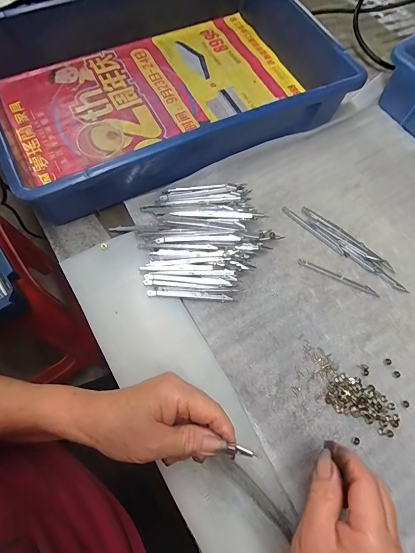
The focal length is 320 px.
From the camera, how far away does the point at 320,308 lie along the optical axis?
0.36 meters

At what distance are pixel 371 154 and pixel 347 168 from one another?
0.04 metres

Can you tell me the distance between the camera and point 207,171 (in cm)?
40.4

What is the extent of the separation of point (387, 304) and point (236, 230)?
18.8cm

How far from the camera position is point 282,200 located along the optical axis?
1.345 feet

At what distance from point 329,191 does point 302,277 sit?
13.1cm

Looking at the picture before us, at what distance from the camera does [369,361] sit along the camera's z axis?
0.34 metres

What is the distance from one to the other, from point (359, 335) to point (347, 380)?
5.2 centimetres

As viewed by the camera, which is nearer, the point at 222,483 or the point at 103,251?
the point at 222,483

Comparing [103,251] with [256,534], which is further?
[103,251]

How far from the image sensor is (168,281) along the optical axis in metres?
0.34

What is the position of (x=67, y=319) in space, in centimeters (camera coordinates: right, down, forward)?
(-27.6, 8.7, 62.4)

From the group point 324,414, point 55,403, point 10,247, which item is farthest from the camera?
point 10,247

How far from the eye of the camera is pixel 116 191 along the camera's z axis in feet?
1.23

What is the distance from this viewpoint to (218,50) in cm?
49.5

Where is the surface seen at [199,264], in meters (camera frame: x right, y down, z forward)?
(-0.009, -0.012, 0.345)

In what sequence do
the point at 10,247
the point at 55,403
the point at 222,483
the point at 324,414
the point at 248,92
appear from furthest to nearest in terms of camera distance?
the point at 10,247 > the point at 248,92 > the point at 324,414 > the point at 222,483 > the point at 55,403

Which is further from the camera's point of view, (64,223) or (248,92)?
(248,92)

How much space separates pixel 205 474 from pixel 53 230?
29.9cm

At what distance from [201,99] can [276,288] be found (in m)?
0.29

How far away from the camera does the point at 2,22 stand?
0.41 meters

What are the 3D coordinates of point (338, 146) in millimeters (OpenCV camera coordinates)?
(176, -174, 447)

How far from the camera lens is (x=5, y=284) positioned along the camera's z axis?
0.45 m
